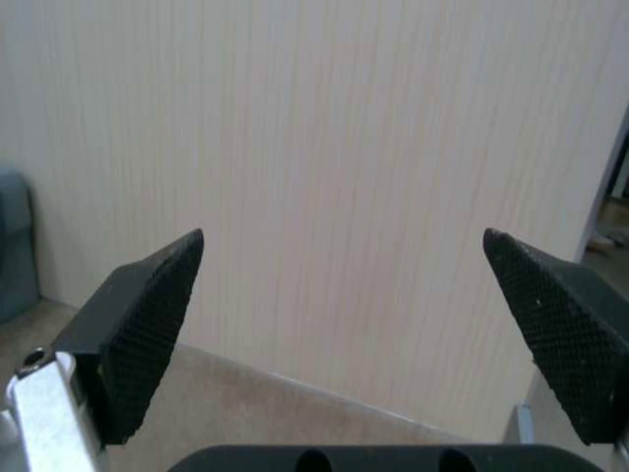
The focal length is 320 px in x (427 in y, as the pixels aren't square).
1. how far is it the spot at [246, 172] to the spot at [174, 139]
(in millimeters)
160
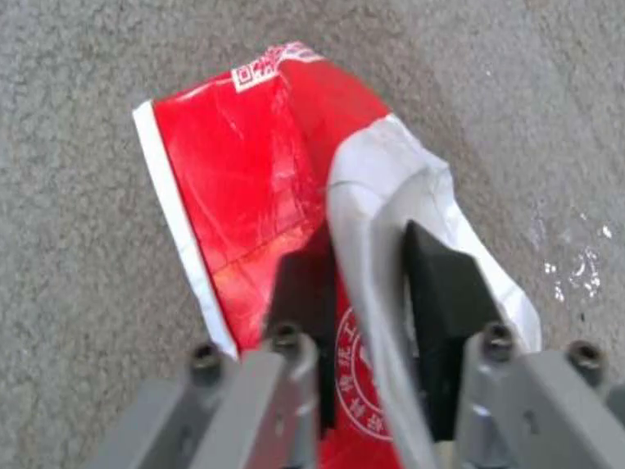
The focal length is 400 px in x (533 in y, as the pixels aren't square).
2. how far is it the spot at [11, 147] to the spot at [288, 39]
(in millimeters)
99
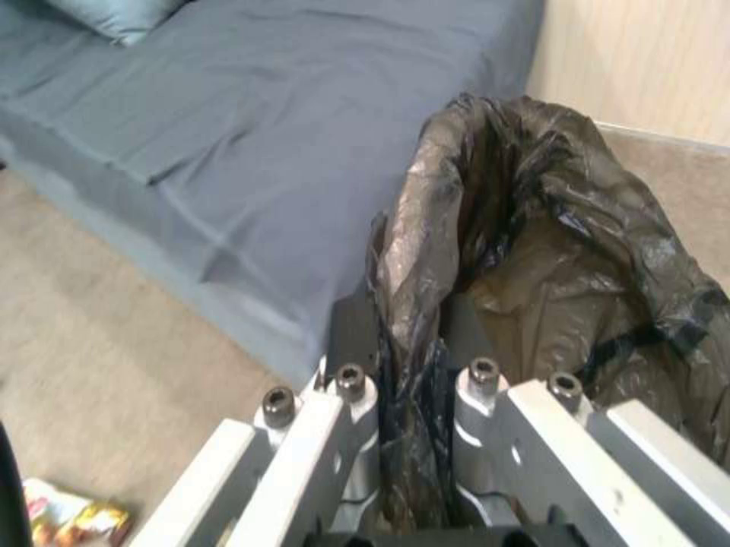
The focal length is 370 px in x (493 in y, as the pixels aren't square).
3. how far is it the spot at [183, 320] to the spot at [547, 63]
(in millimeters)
950
